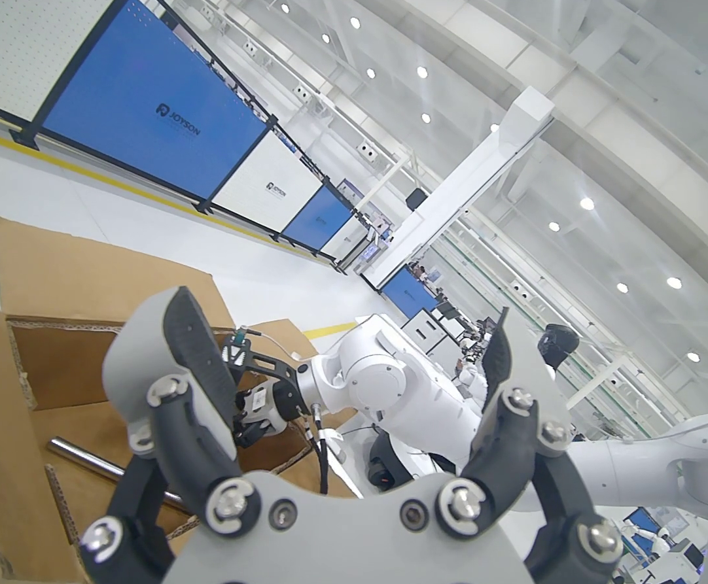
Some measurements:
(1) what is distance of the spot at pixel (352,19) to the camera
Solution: approx. 7.89 m
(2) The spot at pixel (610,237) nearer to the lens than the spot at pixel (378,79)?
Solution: yep
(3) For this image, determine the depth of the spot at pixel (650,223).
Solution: approx. 6.82 m
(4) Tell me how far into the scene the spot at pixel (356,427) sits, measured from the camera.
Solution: approx. 2.22 m
